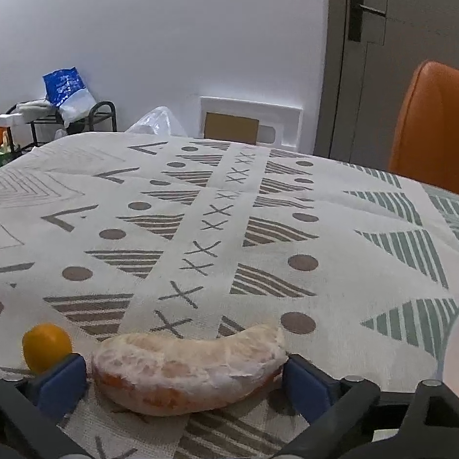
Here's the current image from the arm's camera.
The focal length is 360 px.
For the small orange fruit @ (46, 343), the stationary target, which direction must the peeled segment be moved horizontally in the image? Left.
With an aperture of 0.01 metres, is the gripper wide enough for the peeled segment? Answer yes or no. No.
